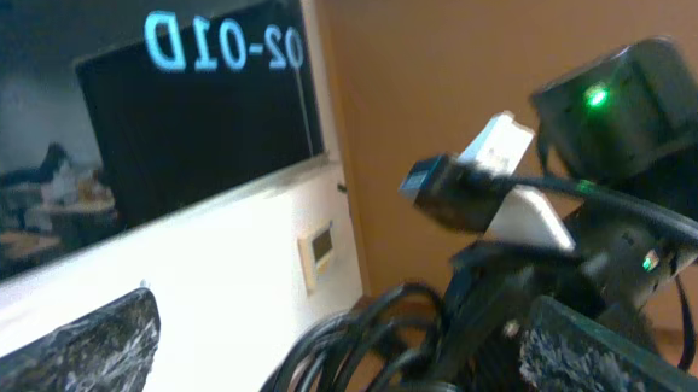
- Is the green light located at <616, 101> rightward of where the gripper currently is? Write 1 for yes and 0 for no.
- 1
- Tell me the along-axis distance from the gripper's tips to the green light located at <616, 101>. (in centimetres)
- In the gripper's forward direction, the gap from the tips to the green light located at <616, 101> measures 12.7 cm.
